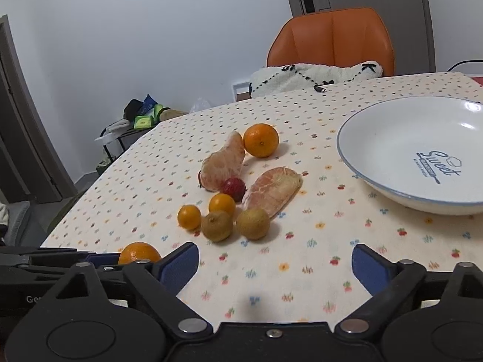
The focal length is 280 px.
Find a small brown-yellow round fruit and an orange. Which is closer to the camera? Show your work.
Small brown-yellow round fruit: pixel (252, 223), depth ≈ 21.8 cm
Orange: pixel (261, 138), depth ≈ 32.3 cm
Comparison: 21.8 < 32.3
Closer to the camera: small brown-yellow round fruit
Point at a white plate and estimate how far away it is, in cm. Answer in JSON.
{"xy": [439, 155], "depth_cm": 25.0}
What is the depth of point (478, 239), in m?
0.163
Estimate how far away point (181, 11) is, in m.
1.521
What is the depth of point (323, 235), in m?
0.213
